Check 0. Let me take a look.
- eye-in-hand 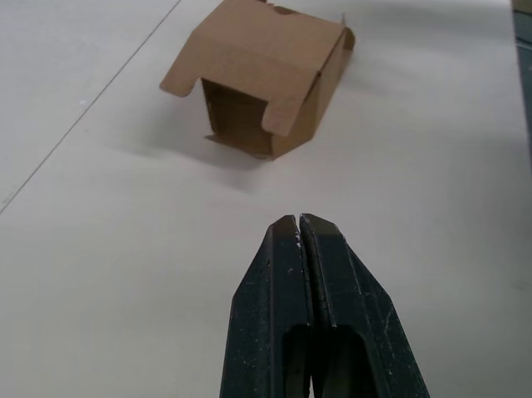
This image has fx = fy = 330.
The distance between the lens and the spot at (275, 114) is 23 cm.
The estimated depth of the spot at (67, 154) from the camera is 28 cm.
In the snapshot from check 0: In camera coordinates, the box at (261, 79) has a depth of 24 cm.
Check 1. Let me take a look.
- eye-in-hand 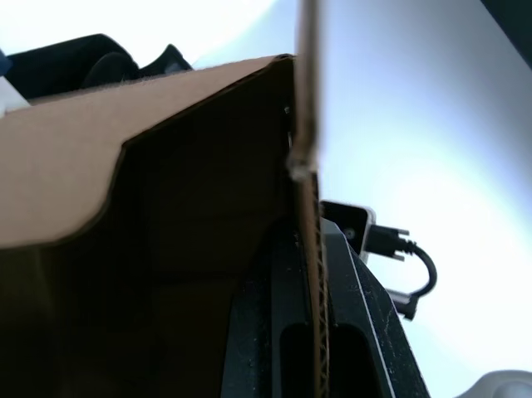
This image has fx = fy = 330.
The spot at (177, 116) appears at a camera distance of 6 cm.
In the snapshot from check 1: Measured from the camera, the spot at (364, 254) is 22 cm away.
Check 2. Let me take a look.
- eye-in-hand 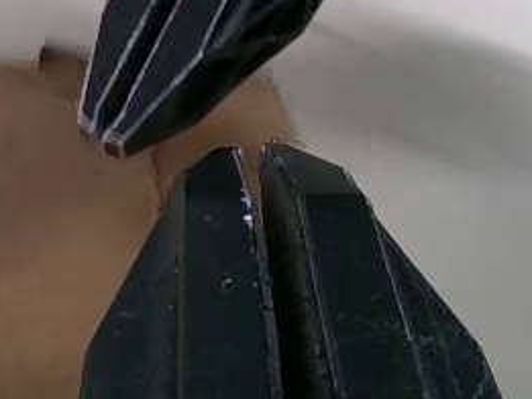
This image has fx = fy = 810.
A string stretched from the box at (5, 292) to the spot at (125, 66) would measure 4 cm.
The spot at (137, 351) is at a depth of 7 cm.
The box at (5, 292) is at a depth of 12 cm.
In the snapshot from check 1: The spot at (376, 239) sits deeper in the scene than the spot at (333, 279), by 15 cm.
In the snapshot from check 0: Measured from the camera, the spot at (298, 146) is 28 cm away.
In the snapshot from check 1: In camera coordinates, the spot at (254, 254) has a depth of 7 cm.
